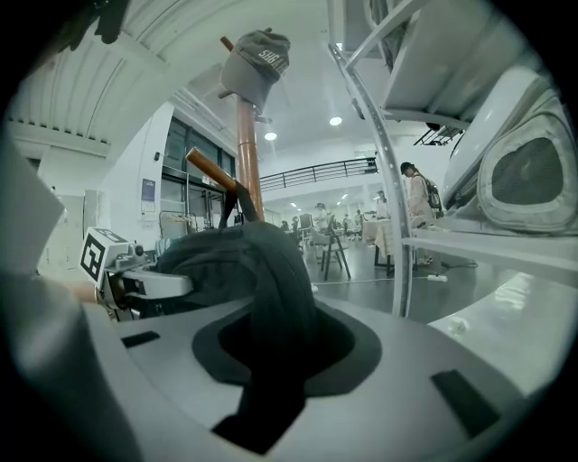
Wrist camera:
1. How far does the surface at x=387, y=304 lie from the point of view of this shot?
0.98 metres
2. Does the camera see the surface at x=209, y=123 at a greater distance than the surface at x=373, y=279?
Yes
3. Depth-wise, how much farther is the surface at x=290, y=133 than the surface at x=168, y=235?
2.17 metres
4. Give an estimate of the distance between the surface at x=185, y=217 and the surface at x=373, y=279.
4.08 metres
5. Give me the range from the camera to the surface at x=185, y=217.
2.99 metres
6. What's the distance from my viewpoint to the surface at x=172, y=161?
2.67 metres
